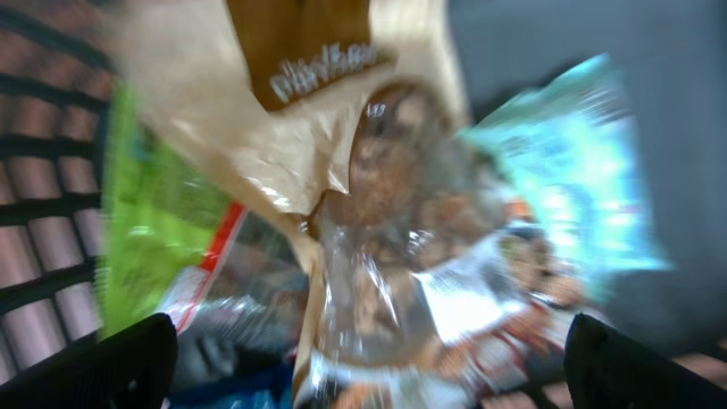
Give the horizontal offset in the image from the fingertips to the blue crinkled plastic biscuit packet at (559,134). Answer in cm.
Right: 10.3 centimetres
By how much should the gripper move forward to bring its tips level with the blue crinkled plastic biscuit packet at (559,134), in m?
0.120 metres
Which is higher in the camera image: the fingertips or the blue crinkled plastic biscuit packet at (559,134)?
The blue crinkled plastic biscuit packet at (559,134)
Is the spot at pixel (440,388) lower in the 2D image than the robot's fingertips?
Yes
